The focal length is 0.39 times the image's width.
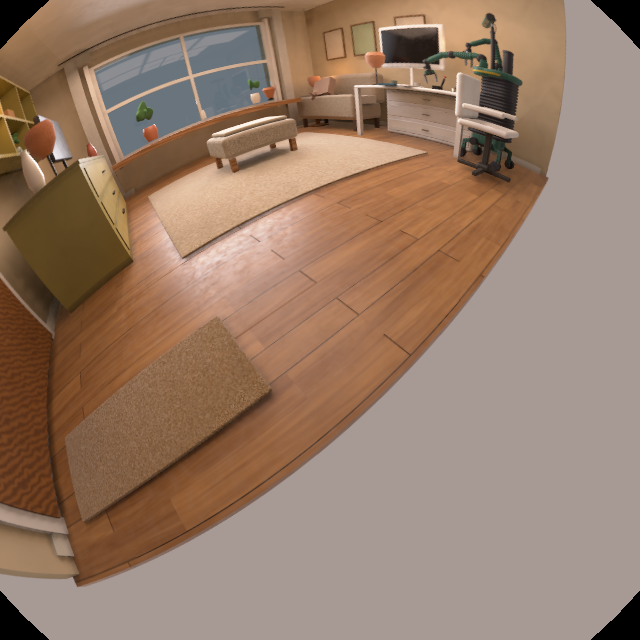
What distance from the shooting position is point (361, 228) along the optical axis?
1.255 metres

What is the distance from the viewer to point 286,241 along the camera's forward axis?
1252 millimetres

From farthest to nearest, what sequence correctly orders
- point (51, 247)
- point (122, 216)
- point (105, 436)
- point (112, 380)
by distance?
1. point (122, 216)
2. point (51, 247)
3. point (112, 380)
4. point (105, 436)

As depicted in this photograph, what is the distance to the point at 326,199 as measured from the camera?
1.518m

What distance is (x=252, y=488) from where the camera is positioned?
1.882ft

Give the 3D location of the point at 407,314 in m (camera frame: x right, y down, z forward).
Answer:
(0.318, -0.020, 0.881)

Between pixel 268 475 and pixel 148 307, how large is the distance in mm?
1013

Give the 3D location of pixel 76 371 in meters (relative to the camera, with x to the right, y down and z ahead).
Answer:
(-1.303, 0.276, 0.882)

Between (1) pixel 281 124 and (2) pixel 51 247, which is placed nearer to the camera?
(2) pixel 51 247

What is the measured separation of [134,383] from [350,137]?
3.458 meters

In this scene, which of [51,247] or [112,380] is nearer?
[112,380]

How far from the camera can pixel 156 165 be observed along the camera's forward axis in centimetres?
295.9

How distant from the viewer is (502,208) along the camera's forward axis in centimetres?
134.4

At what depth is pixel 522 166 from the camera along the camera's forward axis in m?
2.093

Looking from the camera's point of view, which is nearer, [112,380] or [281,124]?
[112,380]

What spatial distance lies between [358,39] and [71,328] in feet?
17.521

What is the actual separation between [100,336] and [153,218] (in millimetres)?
1404

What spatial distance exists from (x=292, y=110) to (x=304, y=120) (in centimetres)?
35.0

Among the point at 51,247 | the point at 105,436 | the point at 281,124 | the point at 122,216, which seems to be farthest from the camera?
the point at 281,124

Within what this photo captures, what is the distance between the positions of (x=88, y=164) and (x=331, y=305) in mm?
2024

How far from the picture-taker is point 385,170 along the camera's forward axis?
180.9 centimetres

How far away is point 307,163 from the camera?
2041mm

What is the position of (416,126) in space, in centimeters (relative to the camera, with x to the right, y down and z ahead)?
(130.9, -262.4, 254.3)
